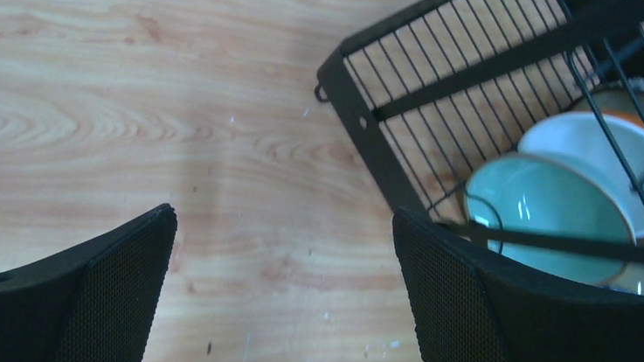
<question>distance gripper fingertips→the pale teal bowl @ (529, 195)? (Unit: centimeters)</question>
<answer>about 25.4 centimetres</answer>
